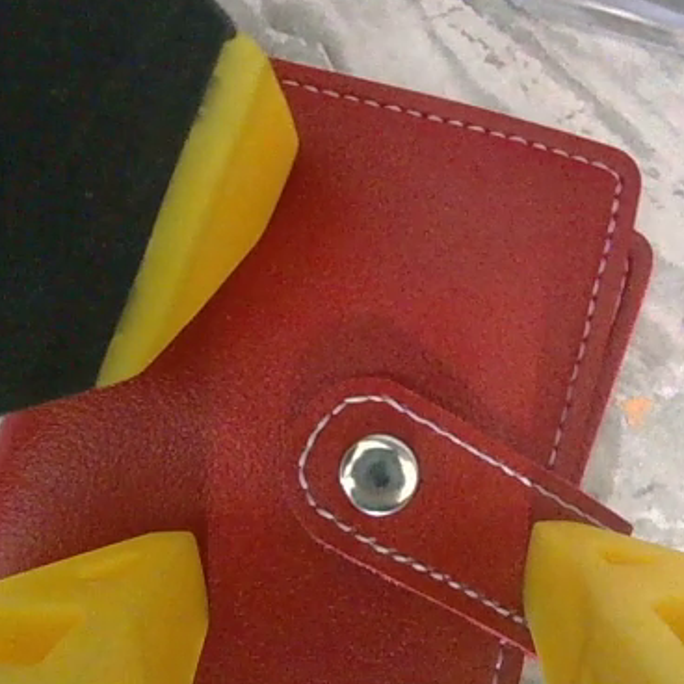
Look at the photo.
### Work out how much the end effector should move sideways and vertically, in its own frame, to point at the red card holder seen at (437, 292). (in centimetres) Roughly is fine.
1 to the right, then 3 up

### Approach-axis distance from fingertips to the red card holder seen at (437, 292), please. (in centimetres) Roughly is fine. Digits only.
2

